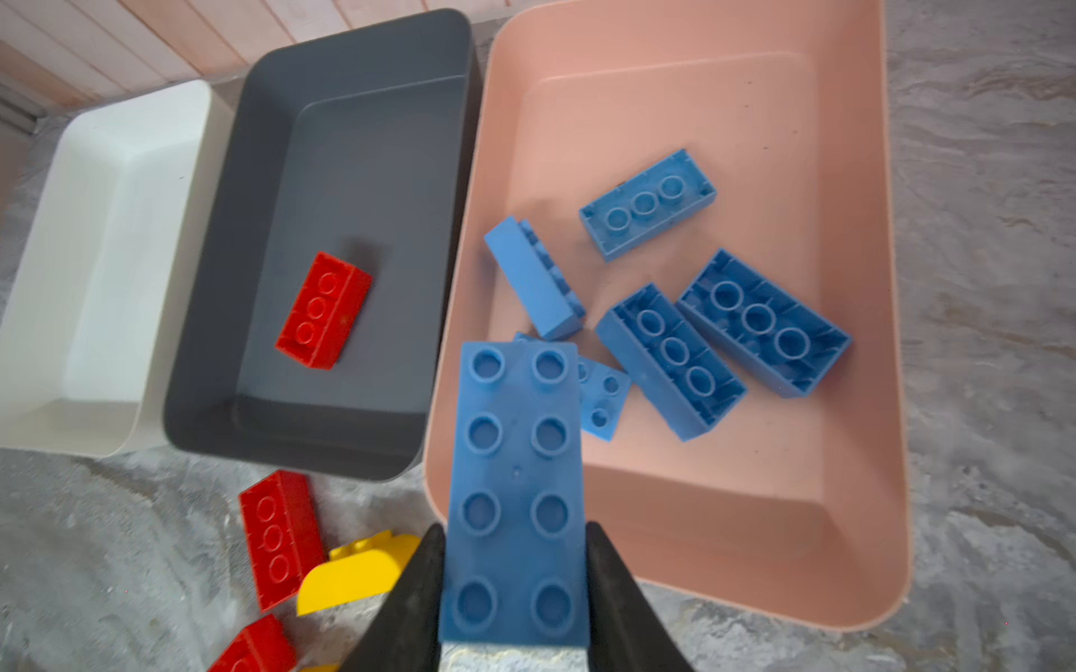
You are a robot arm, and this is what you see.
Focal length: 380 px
the blue brick at (513, 596) is the destination; in depth from the camera, the red lego at (334, 290) goes closer
Judged by distance to the camera, the blue brick at (513, 596) versus the blue lego at (771, 334) is closer.
Sliding the red lego at (334, 290) over to the blue brick at (513, 596) would move it in the image in this vertical direction: down.
The answer for where the blue brick at (513, 596) is vertically in the image relative to the blue lego at (771, 334) is down.
Compared with the blue brick at (513, 596), the red lego at (334, 290) sits to the left in the photo.
Relative to the blue lego at (771, 334), the red lego at (334, 290) is on the left in the image.
